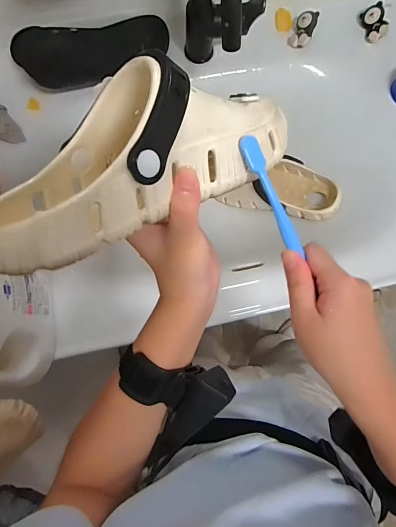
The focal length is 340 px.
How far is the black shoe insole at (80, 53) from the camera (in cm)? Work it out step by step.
Edge pixels: (12, 59), (169, 43)
True size ~ 25.6 cm
Size in the image = sqrt((169 - 12)**2 + (59 - 43)**2) = 158 px
Distance from the camera = focal length * true size / size in the image = 340 * 25.6 / 158 = 55.1 cm
